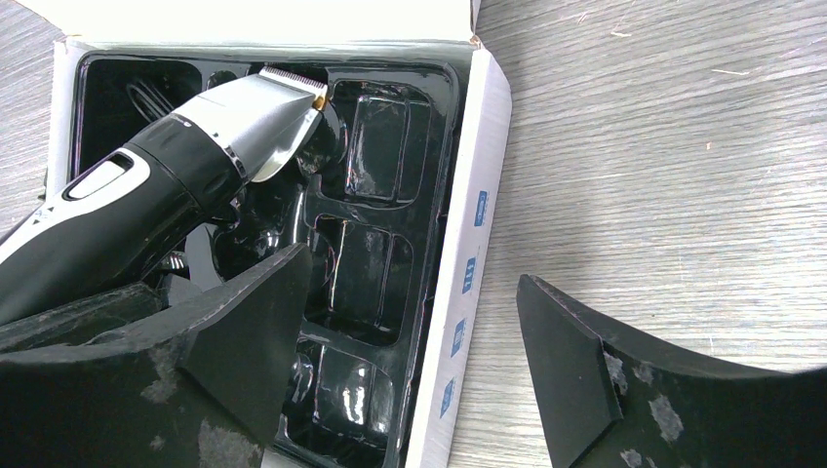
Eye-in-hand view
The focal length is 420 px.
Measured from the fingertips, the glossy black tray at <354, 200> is 6.3 cm away.
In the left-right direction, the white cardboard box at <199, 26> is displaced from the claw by 10.8 cm left.
